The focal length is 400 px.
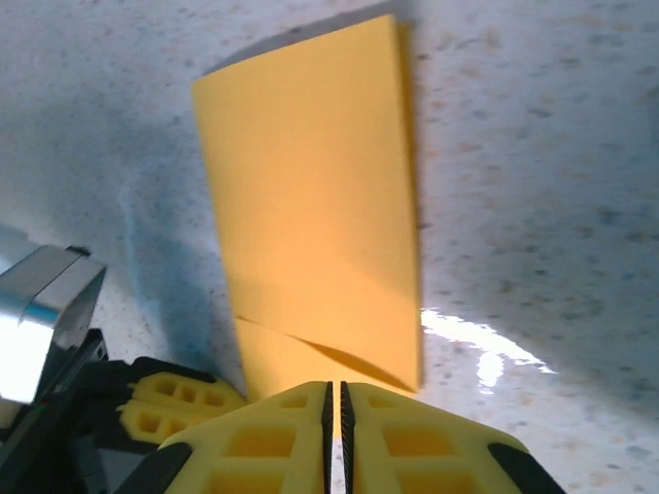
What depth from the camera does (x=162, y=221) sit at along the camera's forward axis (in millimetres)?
212

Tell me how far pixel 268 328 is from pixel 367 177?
3.22 inches

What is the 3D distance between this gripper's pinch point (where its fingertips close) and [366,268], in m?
0.045

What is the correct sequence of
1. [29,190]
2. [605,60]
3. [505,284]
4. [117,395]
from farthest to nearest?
[29,190] → [117,395] → [505,284] → [605,60]

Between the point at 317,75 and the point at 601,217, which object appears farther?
the point at 317,75

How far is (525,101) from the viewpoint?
0.087 meters

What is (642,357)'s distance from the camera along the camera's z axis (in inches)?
3.28

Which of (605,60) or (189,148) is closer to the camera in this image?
(605,60)

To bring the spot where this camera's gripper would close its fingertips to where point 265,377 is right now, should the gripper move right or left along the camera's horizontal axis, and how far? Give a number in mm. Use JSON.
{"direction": "left", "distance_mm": 31}

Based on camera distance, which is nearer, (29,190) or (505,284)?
(505,284)

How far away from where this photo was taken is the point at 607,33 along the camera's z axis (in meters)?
0.075

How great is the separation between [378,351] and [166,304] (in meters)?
0.151

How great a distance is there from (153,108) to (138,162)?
1.43 inches

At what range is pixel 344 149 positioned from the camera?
12.0cm

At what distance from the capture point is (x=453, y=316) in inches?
4.35

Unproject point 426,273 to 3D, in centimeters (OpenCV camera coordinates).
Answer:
(2.7, 0.6, 11.3)

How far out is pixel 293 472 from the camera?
55mm

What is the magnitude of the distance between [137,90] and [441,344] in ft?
0.609

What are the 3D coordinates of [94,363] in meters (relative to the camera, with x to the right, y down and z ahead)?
(-0.109, 0.052, 0.184)

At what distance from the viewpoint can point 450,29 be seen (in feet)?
0.307

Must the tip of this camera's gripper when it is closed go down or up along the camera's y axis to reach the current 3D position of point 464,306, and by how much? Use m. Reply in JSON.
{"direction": "up", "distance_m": 0.020}

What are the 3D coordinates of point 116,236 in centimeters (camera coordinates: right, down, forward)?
(-13.9, -1.0, 26.0)

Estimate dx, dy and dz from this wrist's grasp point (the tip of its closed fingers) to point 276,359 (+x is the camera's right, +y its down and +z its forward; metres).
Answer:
(-0.024, 0.011, 0.075)

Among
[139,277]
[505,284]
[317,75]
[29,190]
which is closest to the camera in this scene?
[505,284]

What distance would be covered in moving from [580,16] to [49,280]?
164 mm

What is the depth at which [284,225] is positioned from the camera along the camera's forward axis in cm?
14.5

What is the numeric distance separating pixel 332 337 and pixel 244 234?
0.055m
